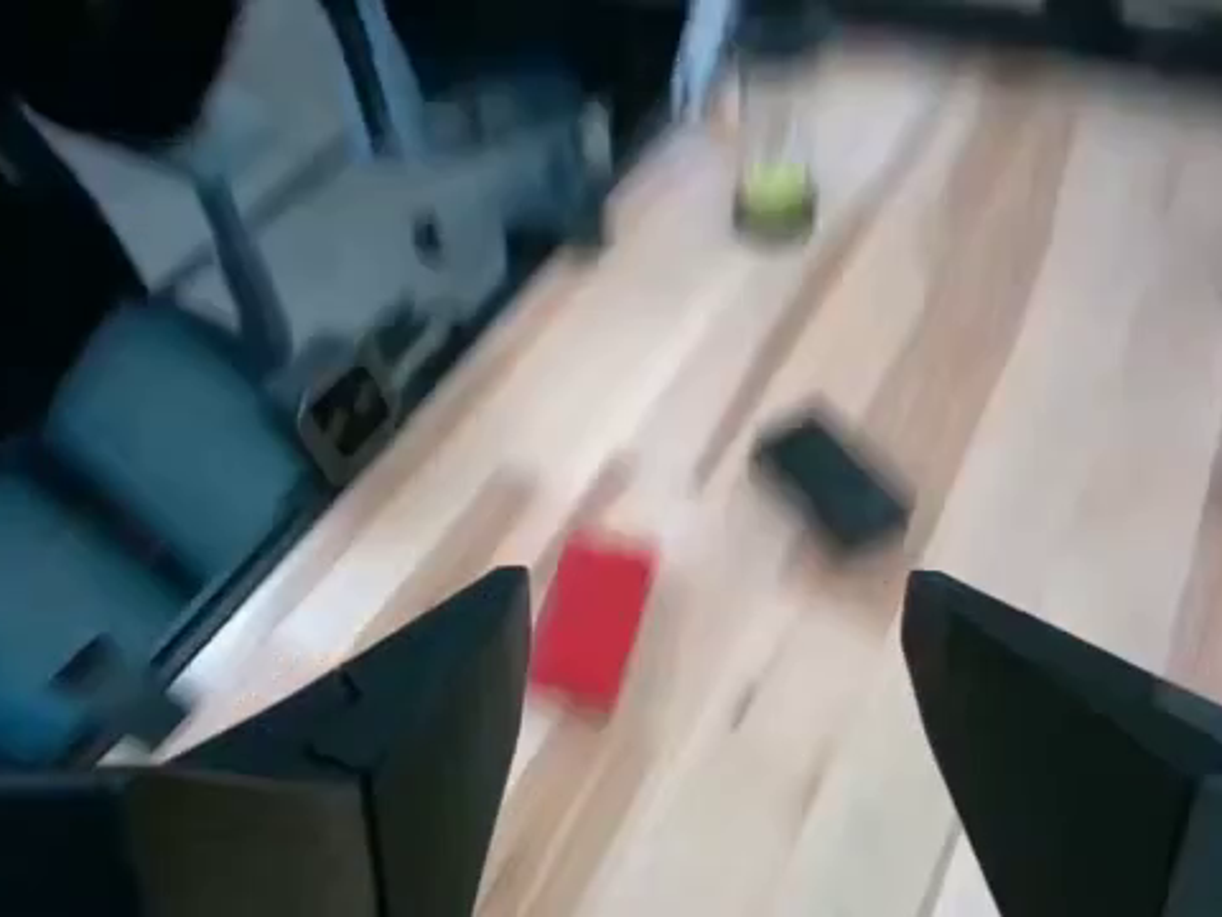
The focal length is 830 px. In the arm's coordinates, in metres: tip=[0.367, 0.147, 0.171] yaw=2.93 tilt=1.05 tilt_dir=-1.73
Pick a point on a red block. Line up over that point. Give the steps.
Red block: pixel (591, 620)
Going straight down, the gripper lands at: (737, 915)
Offset right in the picture ≈ -0.046 m
Offset up in the picture ≈ 0.094 m
Picture right, in the arm's axes = (cos(yaw), sin(yaw)) = (cos(2.93), sin(2.93)) = (-0.978, 0.210)
Picture up, in the arm's axes = (-sin(yaw), cos(yaw)) = (-0.210, -0.978)
Move = offset right * picture right + offset up * picture up = -0.046 * (-0.978, 0.210) + 0.094 * (-0.210, -0.978) = (0.025, -0.102) m
New position = tip + move = (0.367, 0.147) + (0.025, -0.102) = (0.392, 0.045) m
Distance to move = sqrt(0.025^2 + (-0.102)^2) = 0.105 m
Already lined up (within 0.02 m)? 0.105 >= 0.02, so no
